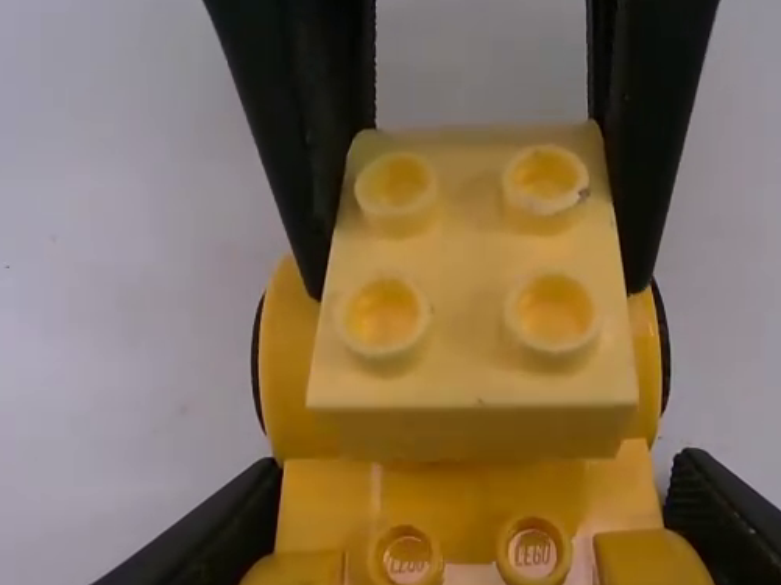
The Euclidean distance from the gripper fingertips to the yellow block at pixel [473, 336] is 0.042 m.
